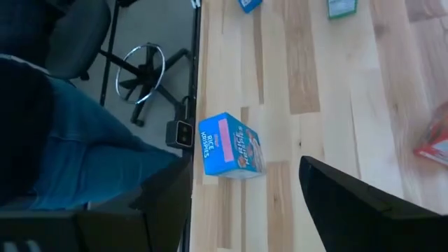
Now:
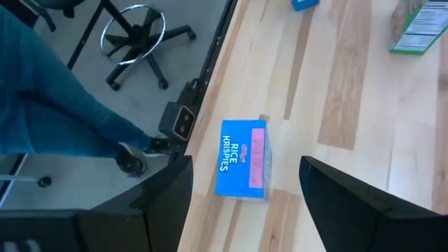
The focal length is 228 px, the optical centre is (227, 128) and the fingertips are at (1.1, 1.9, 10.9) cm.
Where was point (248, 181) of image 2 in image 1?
[224, 158]
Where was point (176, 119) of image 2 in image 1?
[176, 132]
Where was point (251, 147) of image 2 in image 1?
[220, 134]
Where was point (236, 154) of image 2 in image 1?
[212, 142]
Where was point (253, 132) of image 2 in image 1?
[219, 123]
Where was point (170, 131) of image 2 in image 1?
[174, 143]
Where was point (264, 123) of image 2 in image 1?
[227, 114]
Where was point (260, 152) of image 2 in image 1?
[227, 136]
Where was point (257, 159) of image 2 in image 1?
[225, 141]
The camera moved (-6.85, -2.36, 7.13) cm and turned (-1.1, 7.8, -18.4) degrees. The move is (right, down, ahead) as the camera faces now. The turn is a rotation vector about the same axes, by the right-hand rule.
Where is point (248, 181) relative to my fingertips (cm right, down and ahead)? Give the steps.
Match in image 1: (224, 158)
Lens distortion: small
Corrected for the turn = (224, 158) rotated by (1.1, -7.8, 18.4) degrees = (184, 147)
Shift in x = 184 - 248 = -64 px
Pixels from centre = 184 - 227 = -43 px
Depth = (focal length * move right - pixels from centre * move ahead) / shift = (228 * (-6.85) - (-43) * 7.13) / (-64) = (-1561.8 - (-306.59)) / (-64) = -1255.21 / (-64) = 19.6 cm
Right of the camera = (x - centre x) * depth / focal length = (248 - 227) * 19.6 / 228 = 1.8 cm
Down from the camera = (y - centre y) * depth / focal length = (181 - 128) * 19.6 / 228 = 4.6 cm
Offset = (right, down, depth) - fingertips = (1.8, 4.6, 19.6) - (1.1, 1.9, 10.9) = (0.7, 2.7, 8.7) cm
Between the fingers? no
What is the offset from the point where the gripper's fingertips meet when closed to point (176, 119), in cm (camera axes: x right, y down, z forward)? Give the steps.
Match in image 1: (176, 132)
Lens distortion: small
Corrected for the turn = (176, 132) rotated by (1.1, -7.8, 18.4) degrees = (145, 106)
Shift in x = 145 - 176 = -31 px
Pixels from centre = 145 - 227 = -82 px
Depth = (focal length * move right - pixels from centre * move ahead) / shift = (228 * (-6.85) - (-82) * 7.13) / (-31) = (-1561.8 - (-584.66)) / (-31) = -977.14 / (-31) = 31.5 cm
Right of the camera = (x - centre x) * depth / focal length = (176 - 227) * 31.5 / 228 = -7.0 cm
Down from the camera = (y - centre y) * depth / focal length = (119 - 128) * 31.5 / 228 = -1.2 cm
Offset = (right, down, depth) - fingertips = (-7.0, -1.2, 31.5) - (1.1, 1.9, 10.9) = (-8.1, -3.1, 20.6) cm
Between the fingers? no
